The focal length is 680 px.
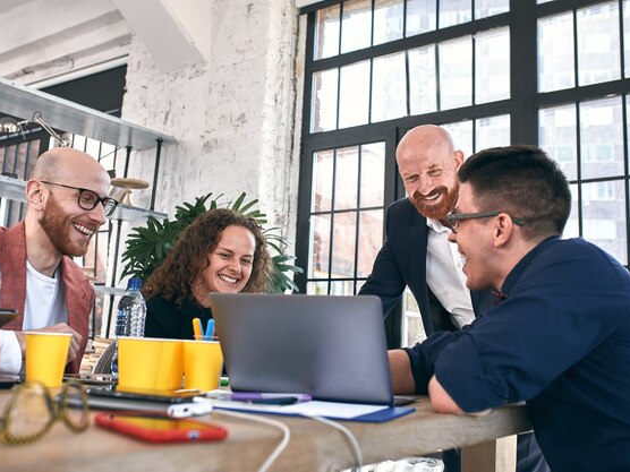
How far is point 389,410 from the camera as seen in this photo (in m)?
0.92

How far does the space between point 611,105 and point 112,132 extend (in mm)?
3218

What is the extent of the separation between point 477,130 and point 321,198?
113cm

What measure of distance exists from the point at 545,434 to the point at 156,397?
713 mm

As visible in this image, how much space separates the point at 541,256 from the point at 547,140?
2.51 meters

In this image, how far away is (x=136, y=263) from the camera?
3.98m

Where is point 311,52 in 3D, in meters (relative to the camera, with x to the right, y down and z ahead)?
(-0.03, -1.24, 4.57)

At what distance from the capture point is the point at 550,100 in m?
3.47

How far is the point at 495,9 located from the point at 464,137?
2.41 feet

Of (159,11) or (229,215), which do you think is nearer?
(229,215)

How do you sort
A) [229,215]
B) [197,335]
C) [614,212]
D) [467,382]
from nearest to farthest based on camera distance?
1. [467,382]
2. [197,335]
3. [229,215]
4. [614,212]

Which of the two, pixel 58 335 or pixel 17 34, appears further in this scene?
pixel 17 34

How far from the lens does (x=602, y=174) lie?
329 centimetres

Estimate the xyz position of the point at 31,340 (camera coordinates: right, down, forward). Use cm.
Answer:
(-44, 16, 104)

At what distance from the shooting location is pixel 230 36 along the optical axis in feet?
15.2

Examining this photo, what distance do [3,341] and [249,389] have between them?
512 mm

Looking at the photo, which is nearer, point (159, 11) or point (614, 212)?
point (614, 212)

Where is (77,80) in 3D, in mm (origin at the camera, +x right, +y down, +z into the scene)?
(-2129, -1392, 6017)

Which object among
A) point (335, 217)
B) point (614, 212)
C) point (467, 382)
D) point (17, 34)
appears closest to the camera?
point (467, 382)

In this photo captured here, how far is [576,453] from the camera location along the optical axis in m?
1.11

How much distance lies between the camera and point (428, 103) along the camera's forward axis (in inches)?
155

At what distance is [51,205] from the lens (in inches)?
78.8

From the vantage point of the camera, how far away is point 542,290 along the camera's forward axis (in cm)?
106
